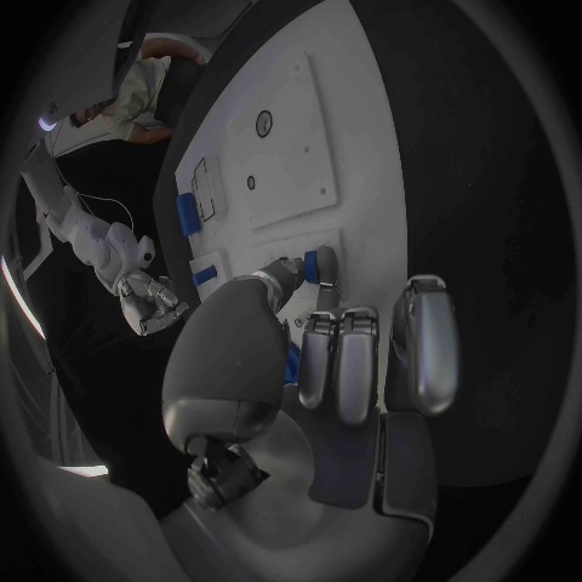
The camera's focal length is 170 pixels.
How much extra depth does the point at (232, 267) have over the point at (232, 180)? In centimetres, please.
5.4 centimeters.
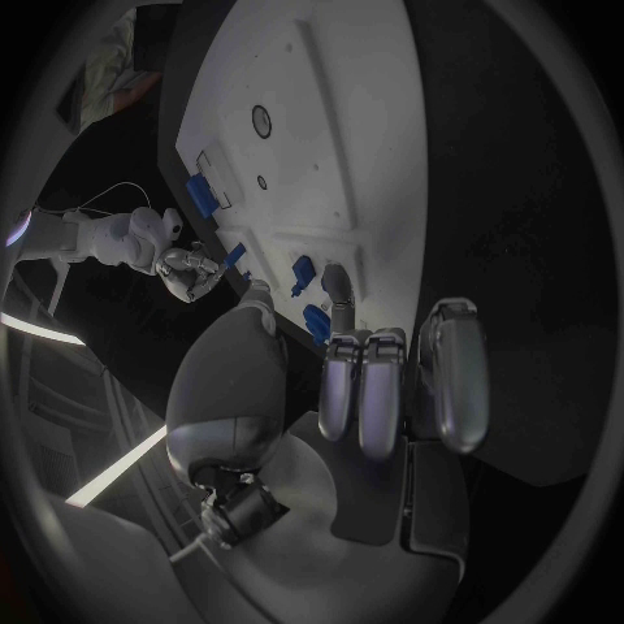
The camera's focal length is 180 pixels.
How much extra depth does the point at (323, 220) have over the point at (412, 217)? In centimetres, please.
4.0 centimeters.
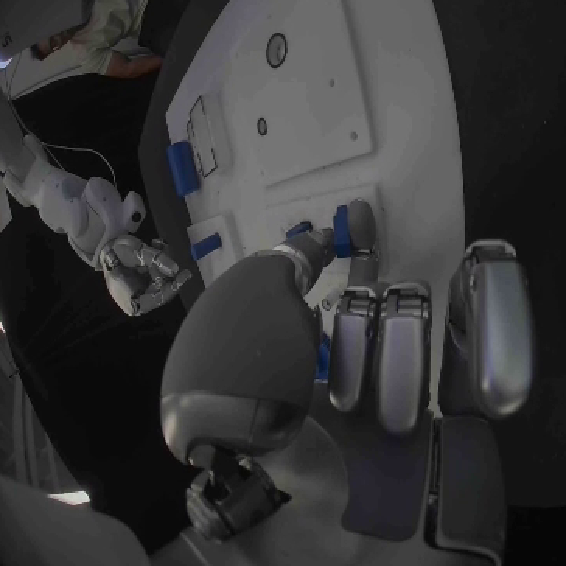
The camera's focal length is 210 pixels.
How much extra depth does the point at (227, 58) have over the point at (451, 84)? In centimetres, please.
9.8 centimeters.
